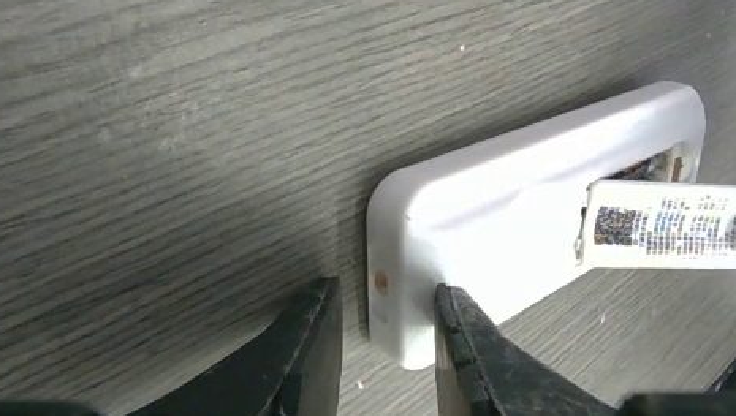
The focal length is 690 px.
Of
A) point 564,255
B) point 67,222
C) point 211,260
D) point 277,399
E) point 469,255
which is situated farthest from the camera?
point 564,255

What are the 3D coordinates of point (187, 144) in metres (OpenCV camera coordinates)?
(-0.031, -0.011, 0.119)

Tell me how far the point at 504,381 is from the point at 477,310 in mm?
34

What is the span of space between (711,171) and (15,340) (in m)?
0.274

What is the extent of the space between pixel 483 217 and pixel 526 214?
0.049 feet

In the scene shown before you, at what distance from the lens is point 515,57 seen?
172mm

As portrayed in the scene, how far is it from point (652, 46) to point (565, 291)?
86 mm

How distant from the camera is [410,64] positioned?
5.85 inches

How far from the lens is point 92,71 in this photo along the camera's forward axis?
0.344 feet

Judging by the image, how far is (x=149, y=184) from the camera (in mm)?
117

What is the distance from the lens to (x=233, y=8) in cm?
11.7

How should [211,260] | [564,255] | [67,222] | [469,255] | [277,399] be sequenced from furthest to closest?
[564,255] > [469,255] > [211,260] > [67,222] > [277,399]

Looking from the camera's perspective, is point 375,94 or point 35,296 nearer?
point 35,296

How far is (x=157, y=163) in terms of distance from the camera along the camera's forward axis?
0.116 m

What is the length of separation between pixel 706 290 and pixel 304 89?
0.920 feet

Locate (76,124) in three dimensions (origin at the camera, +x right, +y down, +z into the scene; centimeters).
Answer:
(-4.4, -1.3, 10.6)

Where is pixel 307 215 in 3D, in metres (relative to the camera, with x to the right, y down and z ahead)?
(-0.012, 0.002, 0.143)

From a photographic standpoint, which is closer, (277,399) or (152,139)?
(277,399)

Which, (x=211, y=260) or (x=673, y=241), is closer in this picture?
(x=211, y=260)

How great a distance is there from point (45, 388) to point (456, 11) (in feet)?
0.364

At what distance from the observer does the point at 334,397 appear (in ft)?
0.462

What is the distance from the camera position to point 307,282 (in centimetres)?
14.9

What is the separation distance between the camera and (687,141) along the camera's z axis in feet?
0.692
